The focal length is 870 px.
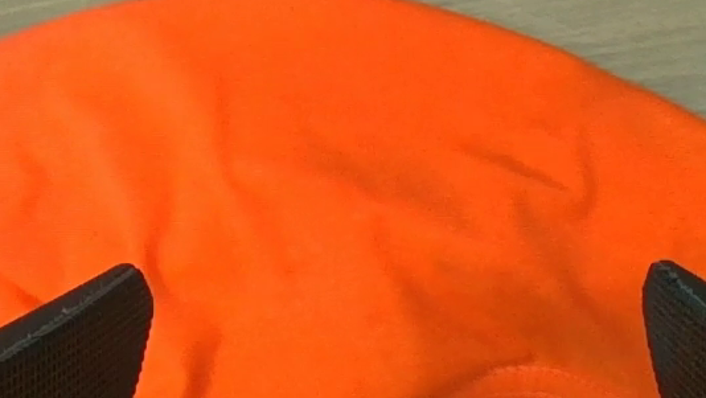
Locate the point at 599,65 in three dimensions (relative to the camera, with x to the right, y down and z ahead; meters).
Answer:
(0.083, -0.045, 0.282)

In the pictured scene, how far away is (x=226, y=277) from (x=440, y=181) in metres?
0.083

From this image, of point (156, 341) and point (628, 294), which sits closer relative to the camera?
point (628, 294)

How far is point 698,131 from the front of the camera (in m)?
0.249

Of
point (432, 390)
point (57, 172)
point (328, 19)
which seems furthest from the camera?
point (57, 172)

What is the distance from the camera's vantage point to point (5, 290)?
0.346 m

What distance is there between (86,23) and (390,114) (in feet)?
0.454

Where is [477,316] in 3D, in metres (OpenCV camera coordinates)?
(0.039, 0.036, 0.266)

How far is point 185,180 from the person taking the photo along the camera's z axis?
30.9cm

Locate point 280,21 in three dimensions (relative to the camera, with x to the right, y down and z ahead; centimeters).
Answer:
(-2.6, -6.5, 31.7)

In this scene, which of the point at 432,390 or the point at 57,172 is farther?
the point at 57,172

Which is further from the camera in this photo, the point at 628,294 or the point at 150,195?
the point at 150,195

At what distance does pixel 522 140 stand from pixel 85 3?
0.684ft

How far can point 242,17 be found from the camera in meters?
0.323

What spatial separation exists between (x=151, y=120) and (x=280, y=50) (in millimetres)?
54

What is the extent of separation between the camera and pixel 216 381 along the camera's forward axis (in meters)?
0.312

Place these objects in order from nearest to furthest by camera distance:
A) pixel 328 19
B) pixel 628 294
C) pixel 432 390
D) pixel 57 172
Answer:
1. pixel 628 294
2. pixel 432 390
3. pixel 328 19
4. pixel 57 172

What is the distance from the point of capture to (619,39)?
0.280 meters

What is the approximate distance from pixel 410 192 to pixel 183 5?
0.125 meters

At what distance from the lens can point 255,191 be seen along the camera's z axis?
0.968 feet

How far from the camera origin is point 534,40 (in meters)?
0.285

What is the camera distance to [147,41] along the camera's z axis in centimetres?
33.2

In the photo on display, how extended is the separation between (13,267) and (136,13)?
0.352 feet
